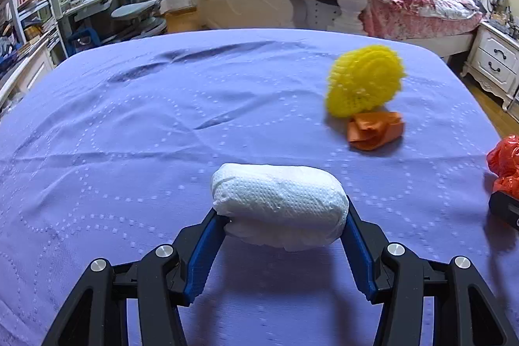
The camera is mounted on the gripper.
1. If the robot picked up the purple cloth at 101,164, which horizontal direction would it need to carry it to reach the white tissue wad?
Right.
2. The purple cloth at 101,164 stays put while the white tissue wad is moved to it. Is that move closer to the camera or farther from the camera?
Farther.
